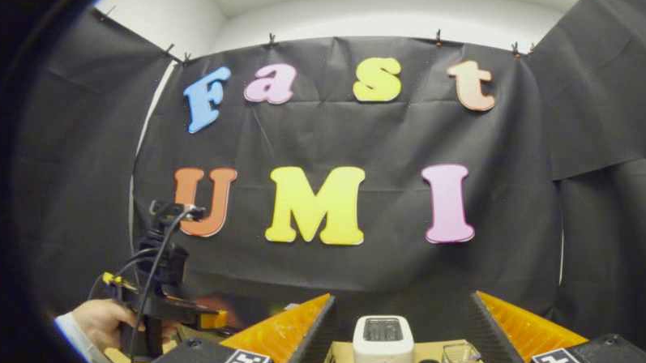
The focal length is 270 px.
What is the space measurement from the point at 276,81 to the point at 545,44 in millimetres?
1197

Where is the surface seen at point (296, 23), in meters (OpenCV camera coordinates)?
(-0.225, -0.997, 1.205)

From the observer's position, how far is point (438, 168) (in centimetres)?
84.1

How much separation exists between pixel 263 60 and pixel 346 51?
0.40m

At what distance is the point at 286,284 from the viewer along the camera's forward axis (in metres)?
0.86

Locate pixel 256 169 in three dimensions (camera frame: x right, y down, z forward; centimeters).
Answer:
(-26.3, -5.3, 99.7)

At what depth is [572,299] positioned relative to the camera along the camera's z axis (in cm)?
47.8

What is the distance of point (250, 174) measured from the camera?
993 millimetres

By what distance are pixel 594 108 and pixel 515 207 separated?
19.92 inches

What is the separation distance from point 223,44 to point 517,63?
1.59m

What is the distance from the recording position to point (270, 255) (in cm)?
90.2

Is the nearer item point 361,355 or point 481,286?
point 361,355

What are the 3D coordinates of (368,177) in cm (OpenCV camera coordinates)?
(15.9, -1.5, 90.5)

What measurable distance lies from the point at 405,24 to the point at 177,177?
53.44 inches

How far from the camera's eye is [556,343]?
49 mm

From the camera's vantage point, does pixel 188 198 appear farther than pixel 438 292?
Yes

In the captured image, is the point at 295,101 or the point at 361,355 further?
the point at 295,101

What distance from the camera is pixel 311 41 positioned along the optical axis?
1.10 meters

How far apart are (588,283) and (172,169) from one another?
1.68m

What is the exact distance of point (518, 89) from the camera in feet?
2.65

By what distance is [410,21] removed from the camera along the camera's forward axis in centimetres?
107.7

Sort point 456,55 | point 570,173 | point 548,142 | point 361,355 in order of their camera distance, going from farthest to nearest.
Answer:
point 456,55 > point 548,142 > point 570,173 > point 361,355

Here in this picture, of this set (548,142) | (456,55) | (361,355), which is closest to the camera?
(361,355)
